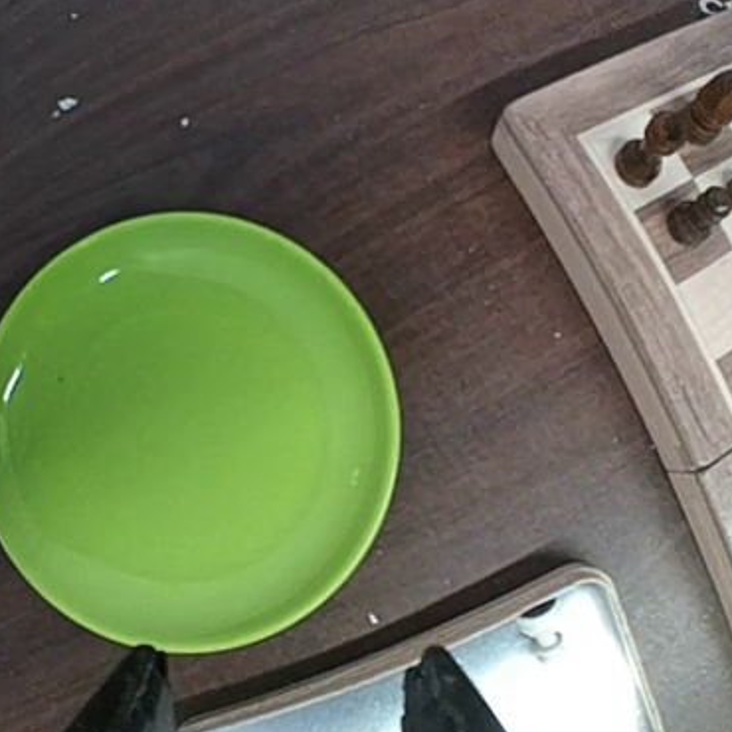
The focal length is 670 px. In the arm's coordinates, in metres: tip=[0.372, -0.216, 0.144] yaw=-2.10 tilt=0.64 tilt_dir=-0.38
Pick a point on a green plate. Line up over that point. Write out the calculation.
Green plate: pixel (186, 408)
Where the gripper would land: (326, 572)
Error right in the picture ≈ -0.050 m
Error up in the picture ≈ 0.054 m
Picture right, in the arm's axes = (cos(yaw), sin(yaw)) = (cos(-2.10), sin(-2.10)) = (-0.505, -0.863)
Picture up, in the arm's axes = (-sin(yaw), cos(yaw)) = (0.863, -0.505)
Move = error right × picture right + error up × picture up = -0.050 × (-0.505, -0.863) + 0.054 × (0.863, -0.505) = (0.072, 0.016) m
Goal = tip + move = (0.372, -0.216) + (0.072, 0.016) = (0.444, -0.200) m
Distance to move = √(0.072² + 0.016²) = 0.074 m
Already lined up (within 0.02 m)? 0.074 ≥ 0.02, so no
